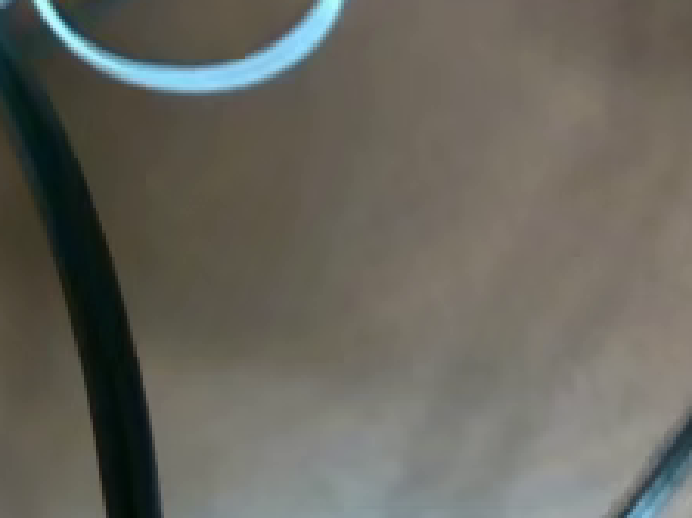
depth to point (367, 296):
22.5 centimeters
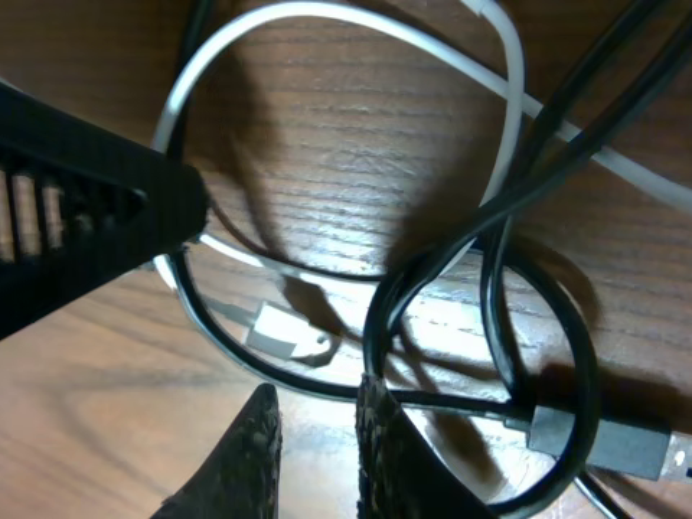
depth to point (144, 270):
15.7 centimeters
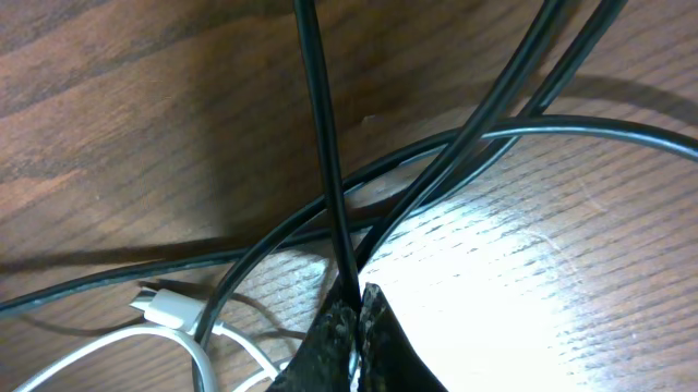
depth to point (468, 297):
11.3 centimeters
